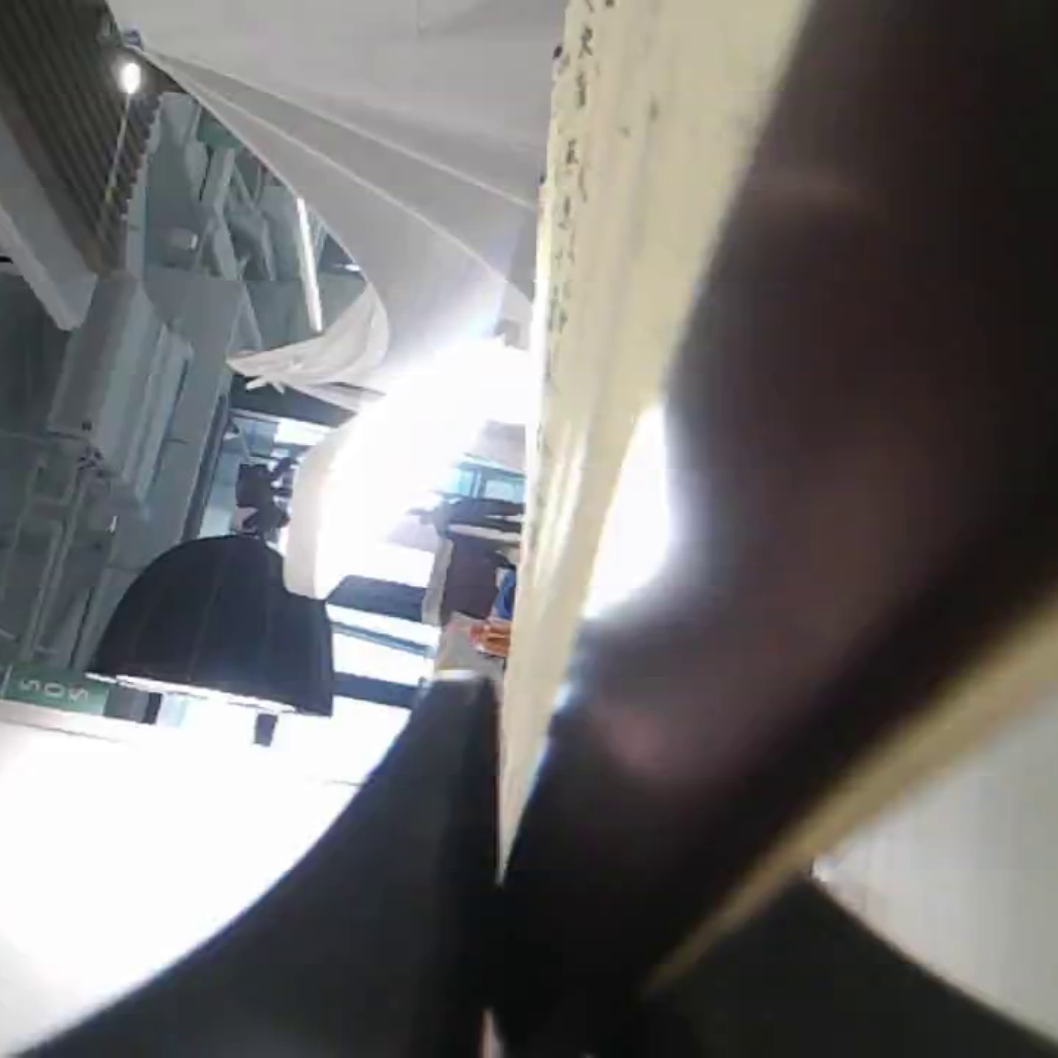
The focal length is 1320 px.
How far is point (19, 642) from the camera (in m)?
5.287
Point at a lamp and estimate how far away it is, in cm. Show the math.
Position in the image: (210, 634)
Opposite edges: (121, 600), (331, 637)
Apparent span = √((331 - 121)² + (637 - 600)²) = 213 px
Real span ≈ 71.1 cm
Depth = focal length × real span / apparent span = 1320 × 71.1 / 213 = 440.6 cm
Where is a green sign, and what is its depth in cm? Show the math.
Position in the image: (40, 685)
Opposite edges: (6, 678), (107, 697)
Apparent span = √((107 - 6)² + (697 - 678)²) = 103 px
Real span ≈ 39.7 cm
Depth = focal length × real span / apparent span = 1320 × 39.7 / 103 = 508.8 cm
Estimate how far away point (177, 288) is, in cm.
636.8
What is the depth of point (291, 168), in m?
2.296
